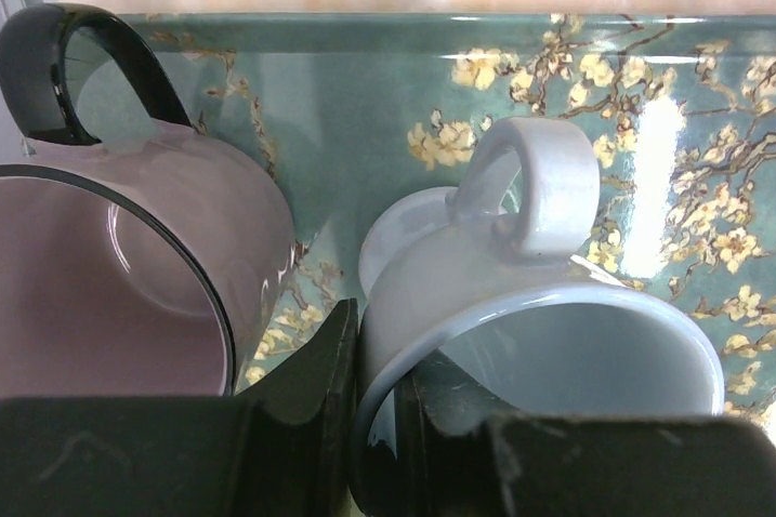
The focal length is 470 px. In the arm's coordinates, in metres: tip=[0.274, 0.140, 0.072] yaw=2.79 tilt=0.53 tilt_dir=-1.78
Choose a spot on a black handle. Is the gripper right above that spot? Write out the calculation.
Black handle: at (16, 65)
Where the gripper would land: (373, 318)
Gap right in the image ≈ -0.078 m
Gap up in the image ≈ 0.074 m
Image right, in the arm's axes = (cos(yaw), sin(yaw)) = (cos(2.79), sin(2.79)) = (-0.939, 0.344)
Image up, in the arm's axes = (-sin(yaw), cos(yaw)) = (-0.344, -0.939)
Move = gap right × image right + gap up × image up = -0.078 × (-0.939, 0.344) + 0.074 × (-0.344, -0.939) = (0.048, -0.096) m
Target = tip + move = (0.274, 0.140) + (0.048, -0.096) = (0.322, 0.044) m
Distance to move = √(0.048² + (-0.096)²) = 0.107 m
Lined up (within 0.02 m)? 0.107 ≥ 0.02, so no
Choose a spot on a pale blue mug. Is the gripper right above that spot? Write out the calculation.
Pale blue mug: at (491, 290)
Where the gripper would land: (373, 318)
Gap right in the image ≈ 0.027 m
Gap up in the image ≈ 0.030 m
Image right, in the arm's axes = (cos(yaw), sin(yaw)) = (cos(2.79), sin(2.79)) = (-0.939, 0.344)
Image up, in the arm's axes = (-sin(yaw), cos(yaw)) = (-0.344, -0.939)
Move = gap right × image right + gap up × image up = 0.027 × (-0.939, 0.344) + 0.030 × (-0.344, -0.939) = (-0.036, -0.019) m
Target = tip + move = (0.274, 0.140) + (-0.036, -0.019) = (0.238, 0.121) m
Distance to move = √((-0.036)² + (-0.019)²) = 0.041 m
Lined up (within 0.02 m)? 0.041 ≥ 0.02, so no
